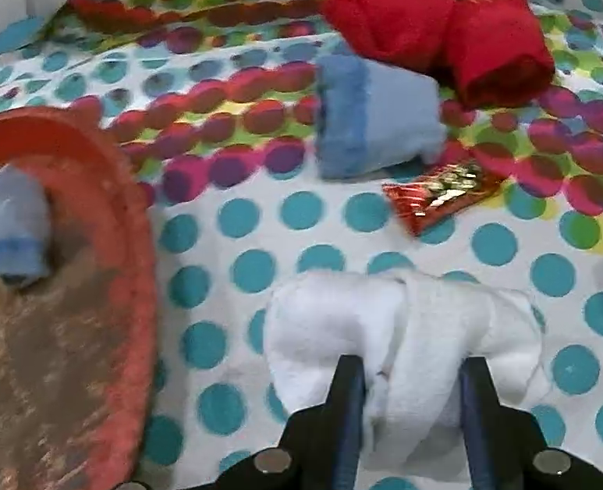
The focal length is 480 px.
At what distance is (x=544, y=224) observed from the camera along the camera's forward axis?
0.227 metres

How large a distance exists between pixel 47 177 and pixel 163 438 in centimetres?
19.6

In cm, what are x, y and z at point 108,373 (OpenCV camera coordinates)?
(-10.1, 6.4, 22.6)

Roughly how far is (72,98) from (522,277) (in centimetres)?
32.7

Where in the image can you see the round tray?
(122,202)

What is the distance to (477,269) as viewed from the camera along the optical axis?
22.3cm

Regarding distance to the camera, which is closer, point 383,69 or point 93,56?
point 383,69

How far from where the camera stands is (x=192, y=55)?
33.6cm

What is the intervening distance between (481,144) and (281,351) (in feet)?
0.634

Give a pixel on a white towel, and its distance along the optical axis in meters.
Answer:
(419, 318), 0.106 meters

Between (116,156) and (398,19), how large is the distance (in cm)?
16.5

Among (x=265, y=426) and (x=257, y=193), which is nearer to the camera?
(x=265, y=426)

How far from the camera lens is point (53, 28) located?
0.357 m

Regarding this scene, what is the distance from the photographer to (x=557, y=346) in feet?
0.644

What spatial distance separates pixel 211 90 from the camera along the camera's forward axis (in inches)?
12.31

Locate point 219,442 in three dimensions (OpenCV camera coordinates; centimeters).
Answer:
(-4.0, 8.8, 20.3)

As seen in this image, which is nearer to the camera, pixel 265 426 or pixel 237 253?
pixel 265 426

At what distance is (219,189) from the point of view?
0.270 meters

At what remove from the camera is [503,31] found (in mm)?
241
